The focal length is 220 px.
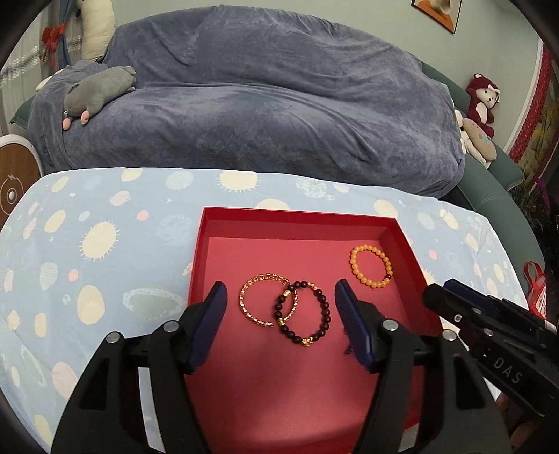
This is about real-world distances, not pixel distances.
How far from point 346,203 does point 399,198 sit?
0.14 metres

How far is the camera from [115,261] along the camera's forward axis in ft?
0.66

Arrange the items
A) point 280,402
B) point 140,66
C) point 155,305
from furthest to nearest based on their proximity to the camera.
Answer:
point 140,66 → point 155,305 → point 280,402

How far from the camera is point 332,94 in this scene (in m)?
0.91

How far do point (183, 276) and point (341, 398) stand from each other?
0.21m

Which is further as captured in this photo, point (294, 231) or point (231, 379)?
point (294, 231)

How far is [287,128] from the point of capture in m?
0.69

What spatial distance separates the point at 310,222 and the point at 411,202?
0.27m

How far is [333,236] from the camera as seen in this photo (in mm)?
271

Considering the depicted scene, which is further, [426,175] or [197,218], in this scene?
[426,175]

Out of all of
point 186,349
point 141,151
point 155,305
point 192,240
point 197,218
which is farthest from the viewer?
point 141,151

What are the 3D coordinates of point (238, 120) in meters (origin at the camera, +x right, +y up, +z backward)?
(-0.140, 0.359, -0.656)

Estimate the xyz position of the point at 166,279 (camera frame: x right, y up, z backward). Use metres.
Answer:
(-0.122, -0.057, -0.205)

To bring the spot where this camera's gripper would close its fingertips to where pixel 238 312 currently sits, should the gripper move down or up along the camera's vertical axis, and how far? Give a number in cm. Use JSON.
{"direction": "down", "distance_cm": 4.9}

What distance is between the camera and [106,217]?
0.24 m

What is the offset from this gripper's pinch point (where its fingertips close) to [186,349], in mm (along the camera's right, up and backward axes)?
(-35, -11, 64)

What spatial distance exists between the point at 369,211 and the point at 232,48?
1041mm

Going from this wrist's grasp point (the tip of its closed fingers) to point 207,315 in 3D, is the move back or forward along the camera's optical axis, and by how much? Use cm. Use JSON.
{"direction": "back", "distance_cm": 4.1}

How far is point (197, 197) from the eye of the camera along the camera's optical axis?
291mm

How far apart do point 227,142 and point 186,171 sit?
1.308 ft

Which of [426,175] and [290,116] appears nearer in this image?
[290,116]

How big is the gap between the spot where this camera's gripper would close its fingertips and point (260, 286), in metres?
0.10

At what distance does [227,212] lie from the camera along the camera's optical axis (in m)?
0.22

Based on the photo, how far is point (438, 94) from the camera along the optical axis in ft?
2.79

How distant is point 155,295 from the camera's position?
0.19 metres

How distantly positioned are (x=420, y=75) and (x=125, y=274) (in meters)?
1.63

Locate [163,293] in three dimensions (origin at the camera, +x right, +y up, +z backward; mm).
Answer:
(-122, -70, -194)
